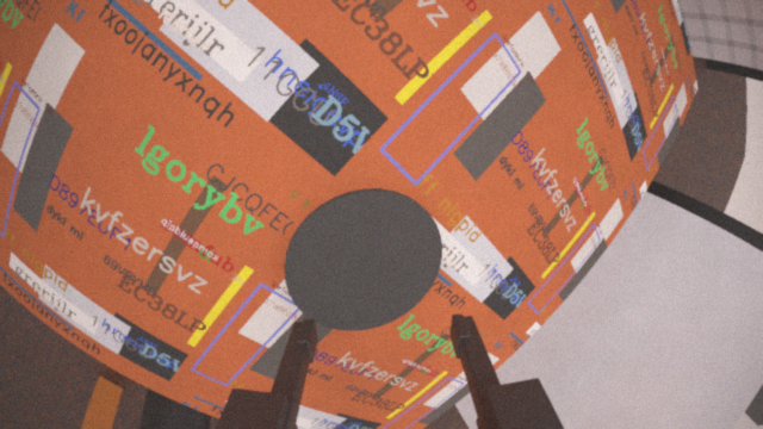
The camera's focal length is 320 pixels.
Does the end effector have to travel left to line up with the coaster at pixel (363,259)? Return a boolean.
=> True
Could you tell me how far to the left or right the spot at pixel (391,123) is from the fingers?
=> 0.2 inches right
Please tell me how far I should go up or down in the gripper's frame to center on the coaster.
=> 0.6 inches up
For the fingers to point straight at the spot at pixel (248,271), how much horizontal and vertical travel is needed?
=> 2.8 inches left and 0.6 inches up
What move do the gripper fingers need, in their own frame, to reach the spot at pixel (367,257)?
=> 0.3 inches left, 0.6 inches up and 1.6 inches forward
